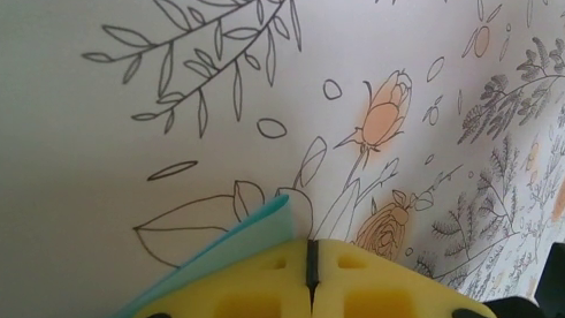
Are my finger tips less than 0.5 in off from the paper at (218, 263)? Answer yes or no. No
